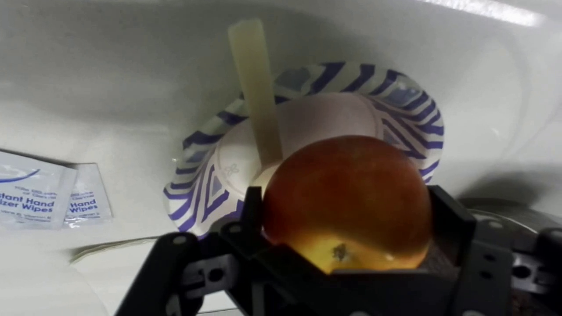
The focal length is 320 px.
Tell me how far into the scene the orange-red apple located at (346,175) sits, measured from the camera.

5.1 in.

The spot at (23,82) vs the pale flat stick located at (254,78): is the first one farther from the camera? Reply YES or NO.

YES.

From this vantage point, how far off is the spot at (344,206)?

5.0 in.

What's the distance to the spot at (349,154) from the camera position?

5.4 in.

